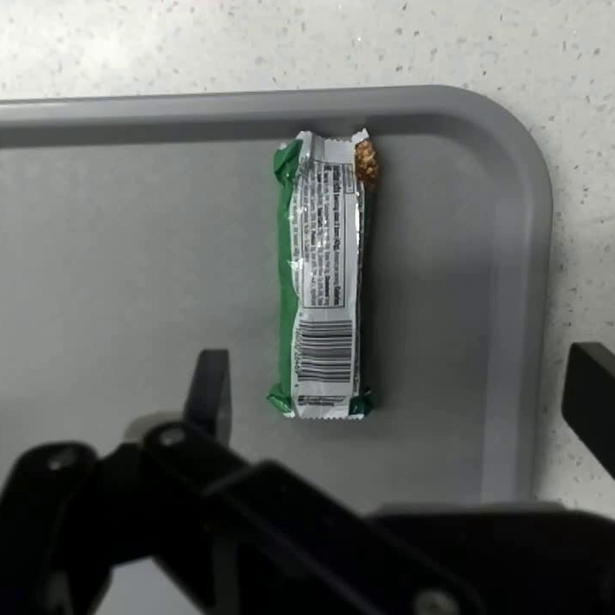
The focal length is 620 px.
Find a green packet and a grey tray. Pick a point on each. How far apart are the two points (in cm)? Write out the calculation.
Green packet: pixel (326, 167), depth ~ 28.2 cm
Grey tray: pixel (83, 207), depth ~ 30.0 cm
Difference across the image ~ 11.7 cm
Depth difference = 30.0 - 28.2 = 1.8 cm
Total distance = sqrt(difference across the image**2 + depth difference**2) = sqrt(11.7**2 + 1.8**2) = 11.8 cm
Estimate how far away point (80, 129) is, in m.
0.282
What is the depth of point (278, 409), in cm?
32.2
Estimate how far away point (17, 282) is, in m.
0.310
